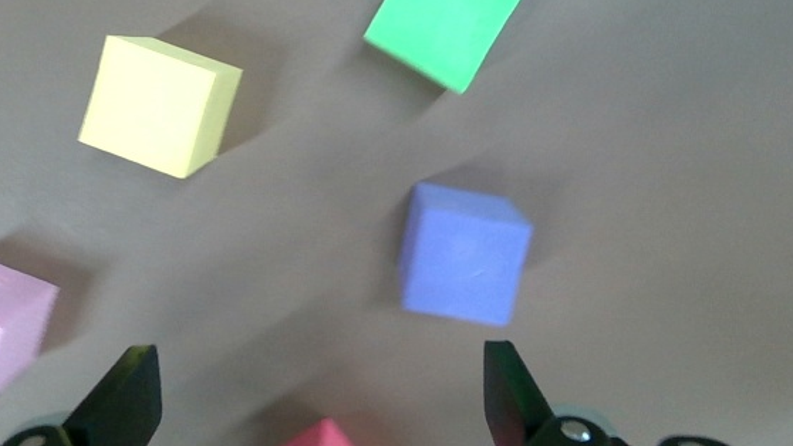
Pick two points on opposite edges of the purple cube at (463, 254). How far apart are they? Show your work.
True span ≈ 8.1 cm
Endpoints: (452, 318), (475, 190)
Span in pixels = √((475 - 452)² + (318 - 190)²) = 130 px
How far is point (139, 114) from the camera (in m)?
0.290
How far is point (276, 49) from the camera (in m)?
0.343
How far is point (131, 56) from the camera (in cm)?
28.5
